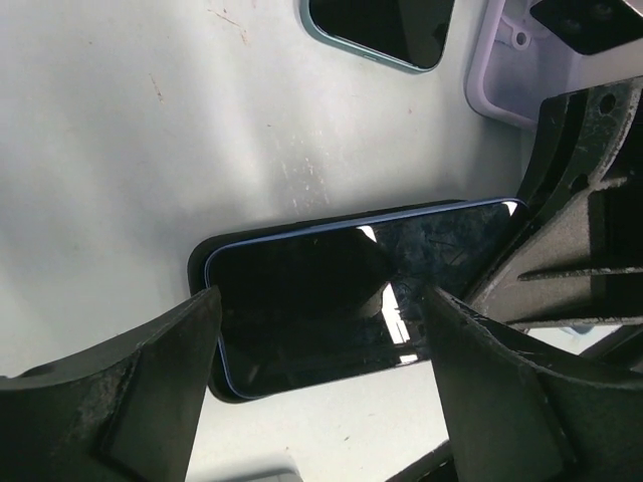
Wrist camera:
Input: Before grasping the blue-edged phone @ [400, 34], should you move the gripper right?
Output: Yep.
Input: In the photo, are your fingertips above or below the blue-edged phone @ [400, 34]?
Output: Below.
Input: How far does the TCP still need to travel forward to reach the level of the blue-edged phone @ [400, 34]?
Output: 104 millimetres.
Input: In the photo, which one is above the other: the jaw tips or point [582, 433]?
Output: The jaw tips.
